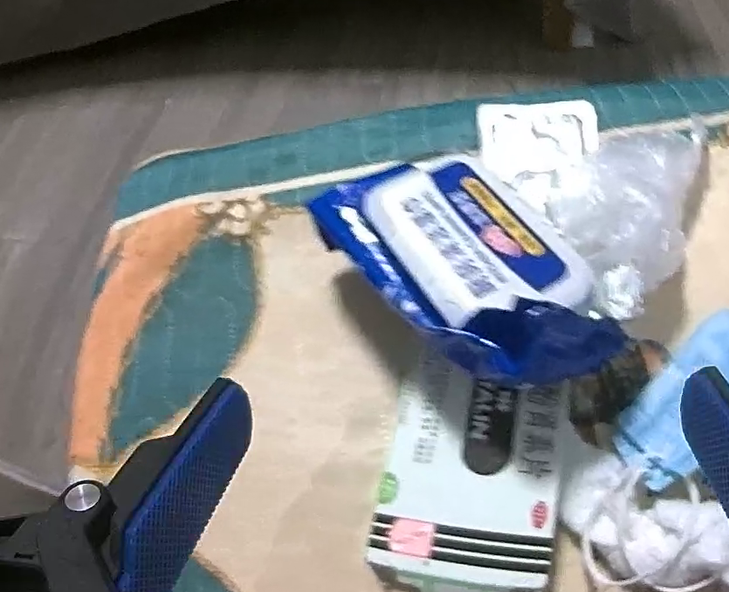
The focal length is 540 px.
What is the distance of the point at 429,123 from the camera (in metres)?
0.317

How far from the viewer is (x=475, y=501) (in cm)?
19.7

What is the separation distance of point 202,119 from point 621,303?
2.312ft

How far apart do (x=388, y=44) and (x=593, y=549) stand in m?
0.759

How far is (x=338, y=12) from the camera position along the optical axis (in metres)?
0.835

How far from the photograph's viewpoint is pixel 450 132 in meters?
0.309

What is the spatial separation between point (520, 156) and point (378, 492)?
0.626ft

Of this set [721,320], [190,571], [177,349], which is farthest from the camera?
[177,349]

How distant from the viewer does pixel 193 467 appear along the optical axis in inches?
3.61

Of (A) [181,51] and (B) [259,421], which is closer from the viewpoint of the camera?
(B) [259,421]

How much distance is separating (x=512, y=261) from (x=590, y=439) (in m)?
0.089

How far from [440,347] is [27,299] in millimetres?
681

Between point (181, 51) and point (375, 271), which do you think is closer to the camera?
point (375, 271)

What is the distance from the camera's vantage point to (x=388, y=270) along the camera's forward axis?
0.215 metres

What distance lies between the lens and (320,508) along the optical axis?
8.96 inches

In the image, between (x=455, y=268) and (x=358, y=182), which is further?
(x=358, y=182)

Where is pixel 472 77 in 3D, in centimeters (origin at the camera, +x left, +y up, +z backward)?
(-14.5, 30.3, -69.2)

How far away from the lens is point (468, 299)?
0.203 meters

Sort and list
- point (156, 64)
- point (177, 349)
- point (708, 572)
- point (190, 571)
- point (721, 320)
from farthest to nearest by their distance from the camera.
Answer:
1. point (156, 64)
2. point (177, 349)
3. point (190, 571)
4. point (721, 320)
5. point (708, 572)

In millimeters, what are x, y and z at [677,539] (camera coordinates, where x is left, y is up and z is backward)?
(-112, -97, -164)

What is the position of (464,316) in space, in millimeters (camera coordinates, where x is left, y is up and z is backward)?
(-37, -8, -200)

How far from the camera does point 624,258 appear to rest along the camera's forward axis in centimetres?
20.9

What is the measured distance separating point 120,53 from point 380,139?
0.861 metres
